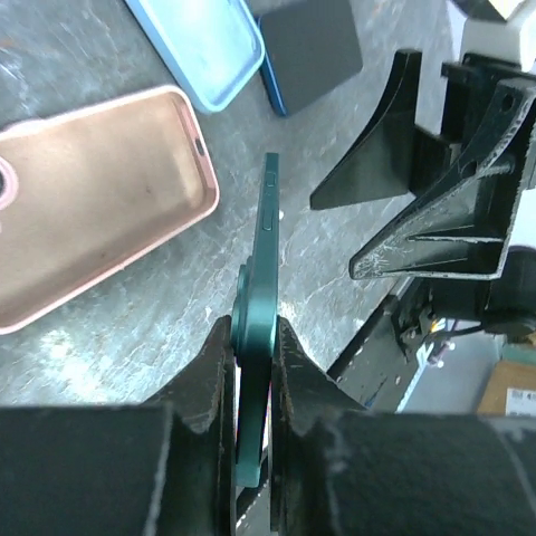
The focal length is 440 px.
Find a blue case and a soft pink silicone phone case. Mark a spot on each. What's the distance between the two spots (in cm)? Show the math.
Blue case: pixel (207, 41), depth ≈ 27.0 cm
Soft pink silicone phone case: pixel (105, 179), depth ≈ 22.5 cm
Offset in the image plane ≈ 10.6 cm
Depth offset = 27.0 − 22.5 = 4.5 cm
Total distance = √(offset in the image plane² + depth offset²) = √(10.6² + 4.5²) = 11.5 cm
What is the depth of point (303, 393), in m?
0.082
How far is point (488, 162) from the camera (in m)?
0.207
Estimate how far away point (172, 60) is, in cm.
24.5
